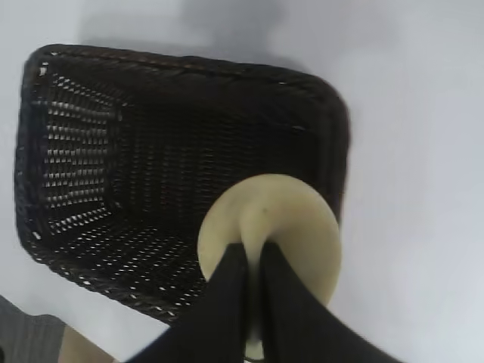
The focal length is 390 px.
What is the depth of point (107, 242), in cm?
37.5
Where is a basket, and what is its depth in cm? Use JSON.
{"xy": [133, 140], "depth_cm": 42.0}
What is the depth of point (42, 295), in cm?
49.9
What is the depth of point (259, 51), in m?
0.372
